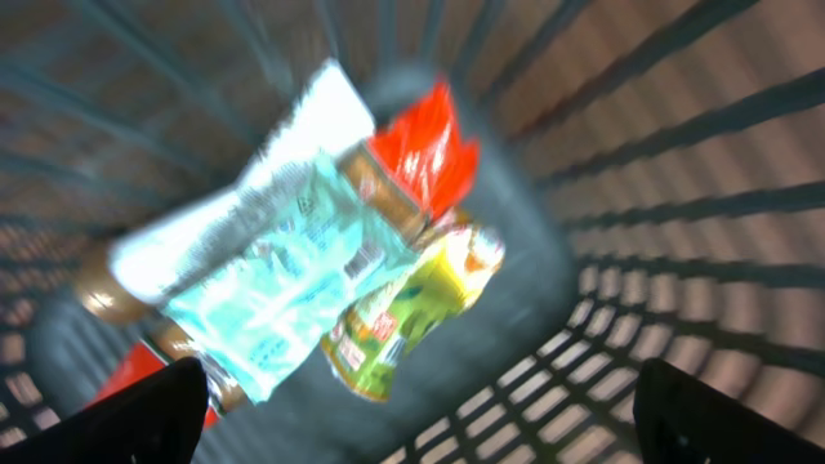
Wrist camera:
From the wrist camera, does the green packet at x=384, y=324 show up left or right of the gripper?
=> left
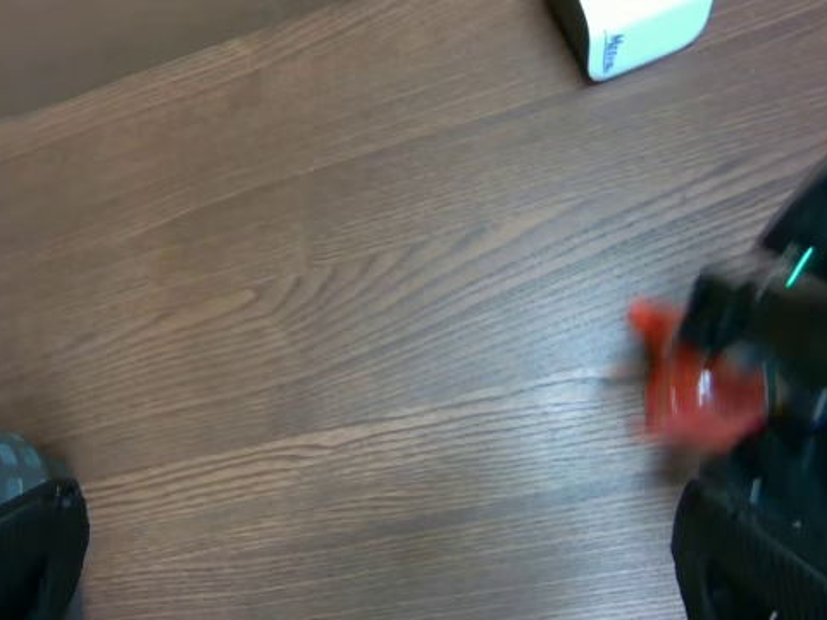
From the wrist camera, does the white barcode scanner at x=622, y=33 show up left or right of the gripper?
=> right
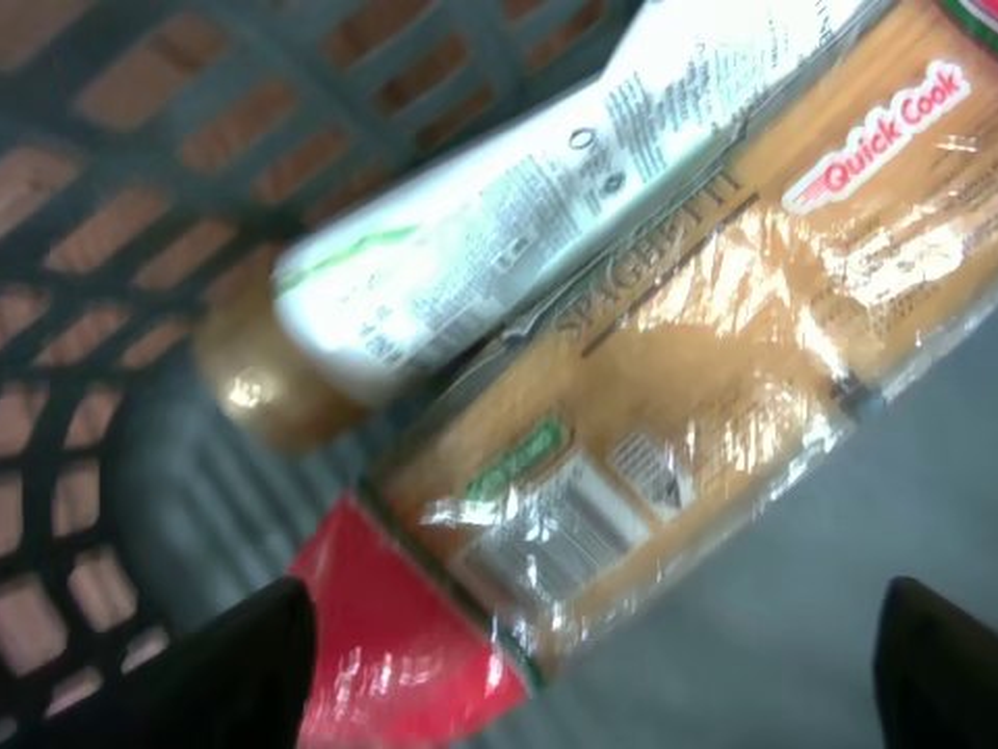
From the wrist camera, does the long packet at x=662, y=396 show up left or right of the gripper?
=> right
